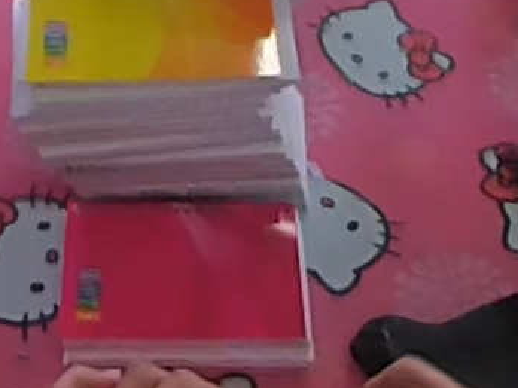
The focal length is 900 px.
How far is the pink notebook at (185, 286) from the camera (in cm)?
50.0
